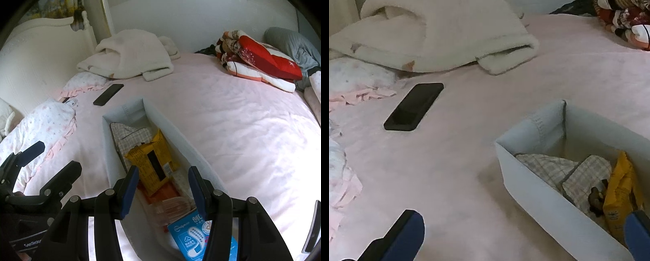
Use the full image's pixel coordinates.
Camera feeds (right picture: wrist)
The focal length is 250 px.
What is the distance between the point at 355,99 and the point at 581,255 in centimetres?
64.4

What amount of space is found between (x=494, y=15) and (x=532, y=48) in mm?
162

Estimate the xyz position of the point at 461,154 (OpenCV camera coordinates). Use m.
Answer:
(-0.044, 0.037, 0.394)

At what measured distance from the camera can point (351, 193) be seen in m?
0.365

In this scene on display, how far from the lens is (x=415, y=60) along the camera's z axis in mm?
646

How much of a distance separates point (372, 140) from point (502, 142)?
0.344 meters

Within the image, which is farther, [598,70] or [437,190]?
[598,70]

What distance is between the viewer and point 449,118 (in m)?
0.479

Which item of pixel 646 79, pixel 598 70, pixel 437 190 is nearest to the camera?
pixel 437 190

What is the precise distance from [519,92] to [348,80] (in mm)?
458

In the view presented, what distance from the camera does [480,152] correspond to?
1.275 ft

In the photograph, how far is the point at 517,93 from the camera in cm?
50.5

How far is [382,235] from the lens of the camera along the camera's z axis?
299 mm

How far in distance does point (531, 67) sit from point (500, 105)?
0.173 meters

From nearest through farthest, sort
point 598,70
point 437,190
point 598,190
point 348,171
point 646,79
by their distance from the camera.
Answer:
point 598,190
point 437,190
point 348,171
point 646,79
point 598,70

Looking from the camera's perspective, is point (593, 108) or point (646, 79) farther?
point (646, 79)

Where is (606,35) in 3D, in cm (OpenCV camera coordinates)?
(37.0, -31.3, 72.3)

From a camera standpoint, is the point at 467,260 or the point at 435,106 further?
the point at 435,106

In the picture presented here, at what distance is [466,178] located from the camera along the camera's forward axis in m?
0.351

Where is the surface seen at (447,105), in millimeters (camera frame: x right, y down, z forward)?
(-87, -51, 521)

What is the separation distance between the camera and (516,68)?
1.980ft

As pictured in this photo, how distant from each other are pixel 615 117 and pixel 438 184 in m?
0.303

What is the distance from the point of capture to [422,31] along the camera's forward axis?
0.651m
